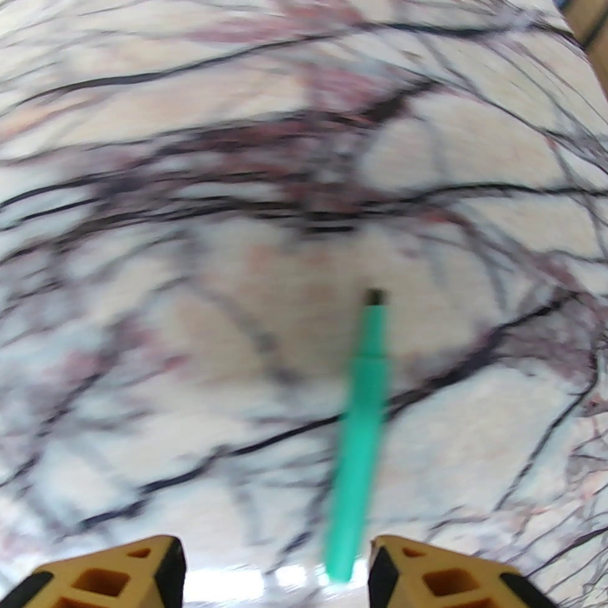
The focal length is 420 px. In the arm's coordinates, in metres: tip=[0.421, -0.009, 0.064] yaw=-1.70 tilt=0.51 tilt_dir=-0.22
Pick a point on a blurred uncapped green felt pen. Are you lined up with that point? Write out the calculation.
Blurred uncapped green felt pen: at (362, 425)
Going straight down, the gripper lands at: (275, 450)
Gap right in the picture ≈ 0.032 m
Gap up in the picture ≈ 0.013 m
Picture right, in the arm's axes = (cos(yaw), sin(yaw)) = (cos(-1.70), sin(-1.70)) = (-0.129, -0.992)
Picture up, in the arm's axes = (-sin(yaw), cos(yaw)) = (0.992, -0.129)
Move = gap right * picture right + gap up * picture up = 0.032 * (-0.129, -0.992) + 0.013 * (0.992, -0.129) = (0.009, -0.033) m
Goal = tip + move = (0.421, -0.009) + (0.009, -0.033) = (0.430, -0.042) m
Distance to move = sqrt(0.009^2 + (-0.033)^2) = 0.034 m
Lined up (within 0.02 m)? 0.034 >= 0.02, so no
